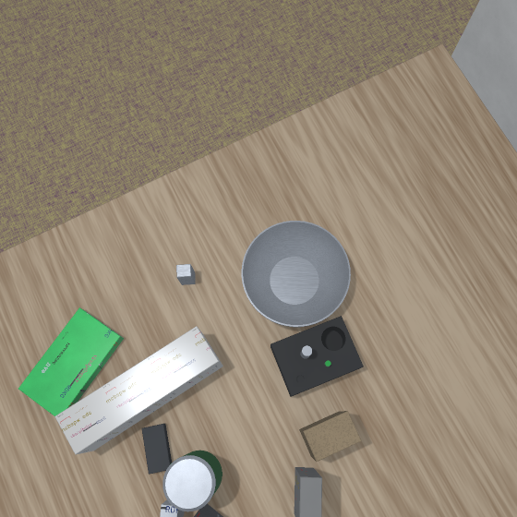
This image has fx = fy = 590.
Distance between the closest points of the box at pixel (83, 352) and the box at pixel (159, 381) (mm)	10
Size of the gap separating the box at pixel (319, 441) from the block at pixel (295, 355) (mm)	45
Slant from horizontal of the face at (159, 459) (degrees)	0
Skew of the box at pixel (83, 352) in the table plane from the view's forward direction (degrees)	37
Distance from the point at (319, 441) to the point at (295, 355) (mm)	132
